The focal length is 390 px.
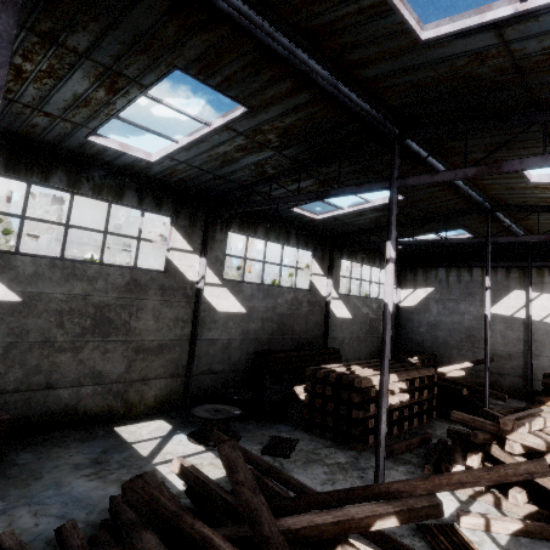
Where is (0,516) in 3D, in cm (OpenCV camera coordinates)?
(-480, 422, 757)

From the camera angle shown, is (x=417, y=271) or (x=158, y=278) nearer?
(x=158, y=278)

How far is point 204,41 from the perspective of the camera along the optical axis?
6.77m

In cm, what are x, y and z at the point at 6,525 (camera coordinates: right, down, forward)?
(-454, 423, 733)

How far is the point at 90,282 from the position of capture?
12.3 metres

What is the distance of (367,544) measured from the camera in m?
7.22

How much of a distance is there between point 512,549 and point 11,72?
13333mm

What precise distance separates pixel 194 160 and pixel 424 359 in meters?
17.4

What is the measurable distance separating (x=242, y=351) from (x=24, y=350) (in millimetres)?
7719

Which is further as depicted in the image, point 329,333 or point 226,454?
point 329,333

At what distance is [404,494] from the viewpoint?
580 centimetres

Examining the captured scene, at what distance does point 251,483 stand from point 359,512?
160 cm

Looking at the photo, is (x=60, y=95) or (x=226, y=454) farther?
(x=60, y=95)

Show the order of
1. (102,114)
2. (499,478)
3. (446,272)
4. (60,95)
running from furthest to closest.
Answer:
(446,272) → (102,114) → (60,95) → (499,478)

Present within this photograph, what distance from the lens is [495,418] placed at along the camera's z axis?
10.2 metres

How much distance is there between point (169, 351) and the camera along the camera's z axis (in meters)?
14.3

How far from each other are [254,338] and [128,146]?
923 cm

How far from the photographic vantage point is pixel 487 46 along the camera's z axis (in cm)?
572

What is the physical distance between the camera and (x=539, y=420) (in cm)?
917

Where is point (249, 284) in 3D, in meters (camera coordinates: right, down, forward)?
(-1.03, 0.36, 16.79)

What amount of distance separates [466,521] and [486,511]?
1088 mm

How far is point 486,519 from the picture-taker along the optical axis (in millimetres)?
7833

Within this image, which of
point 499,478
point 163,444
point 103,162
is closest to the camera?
point 499,478
